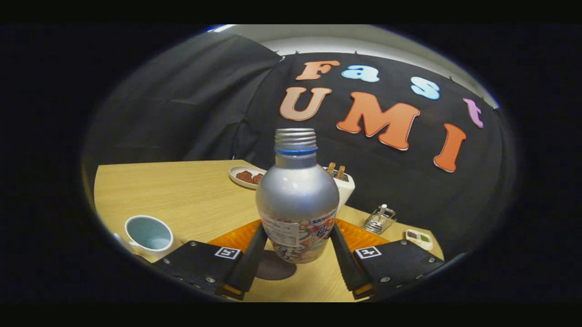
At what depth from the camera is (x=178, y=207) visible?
0.251m

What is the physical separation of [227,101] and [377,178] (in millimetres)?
970

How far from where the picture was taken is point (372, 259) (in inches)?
2.50

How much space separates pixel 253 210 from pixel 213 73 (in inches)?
33.78

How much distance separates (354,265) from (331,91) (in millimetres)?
847

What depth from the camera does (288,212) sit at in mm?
91

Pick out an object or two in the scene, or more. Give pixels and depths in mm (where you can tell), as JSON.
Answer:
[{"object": "small wire rack", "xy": [379, 220]}, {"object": "little white dish", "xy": [419, 238]}, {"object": "pale blue cup", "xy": [148, 234]}, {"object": "silver bottle", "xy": [296, 195], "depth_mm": 91}, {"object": "wooden table", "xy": [181, 191], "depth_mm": 314}, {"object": "orange coaster", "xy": [363, 235], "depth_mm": 102}]

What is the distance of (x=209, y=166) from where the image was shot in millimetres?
569

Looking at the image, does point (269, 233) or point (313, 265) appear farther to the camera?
point (313, 265)

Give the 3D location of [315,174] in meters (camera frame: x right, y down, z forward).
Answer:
(0.014, 0.004, 0.098)

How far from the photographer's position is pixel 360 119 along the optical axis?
0.642 metres

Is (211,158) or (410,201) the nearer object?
(410,201)

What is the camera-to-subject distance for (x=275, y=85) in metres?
0.848

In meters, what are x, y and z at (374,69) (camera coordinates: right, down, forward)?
(0.434, -0.632, 0.541)

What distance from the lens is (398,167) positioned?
58.1 cm

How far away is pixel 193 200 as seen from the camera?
303mm

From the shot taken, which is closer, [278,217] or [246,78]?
[278,217]

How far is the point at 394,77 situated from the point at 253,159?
3.493 feet
